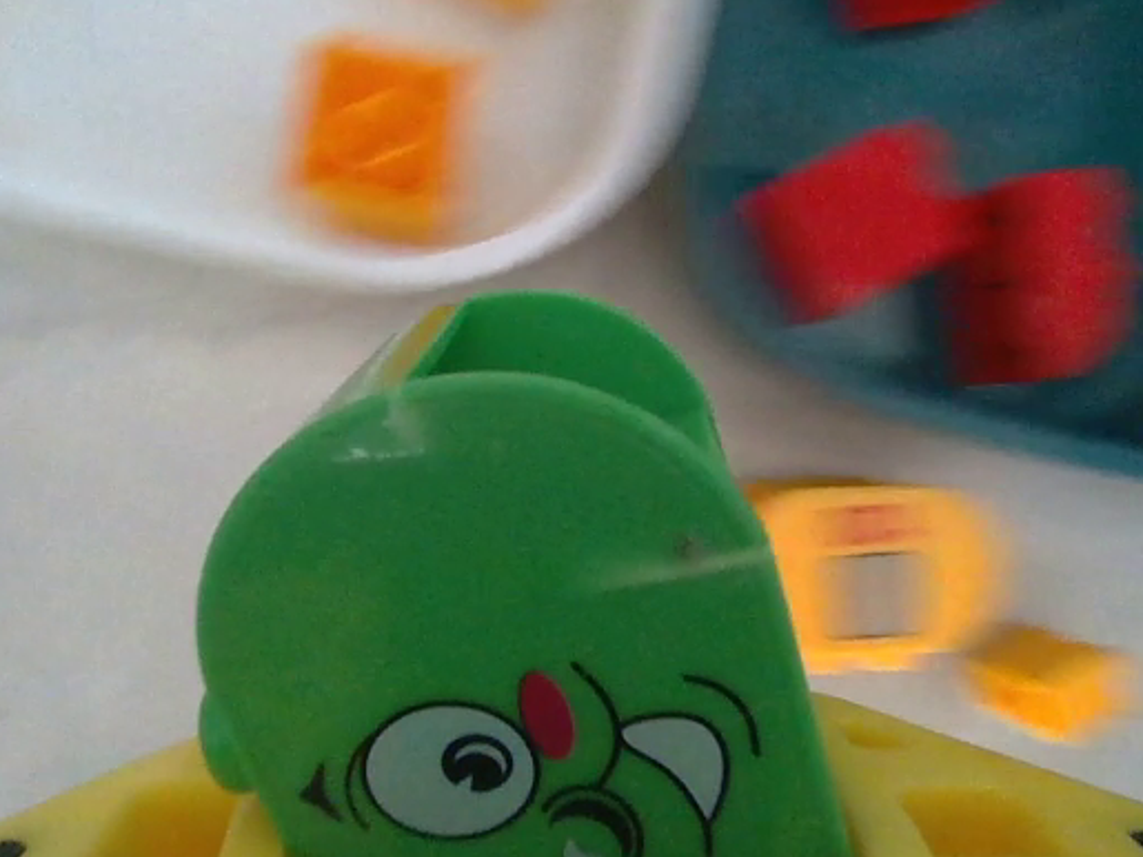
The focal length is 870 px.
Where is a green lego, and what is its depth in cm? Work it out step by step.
Position in the image: (507, 702)
Edges: (198, 619), (786, 619)
Span in pixels = 786 - 198 = 588 px
True span ≈ 3.6 cm
Distance from the camera = focal length * true span / span in pixels = 870 * 3.6 / 588 = 5.3 cm
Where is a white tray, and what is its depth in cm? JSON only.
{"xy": [83, 41], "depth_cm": 20.2}
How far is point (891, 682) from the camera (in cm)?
22.8
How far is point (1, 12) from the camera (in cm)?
20.4
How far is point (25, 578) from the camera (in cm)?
20.3
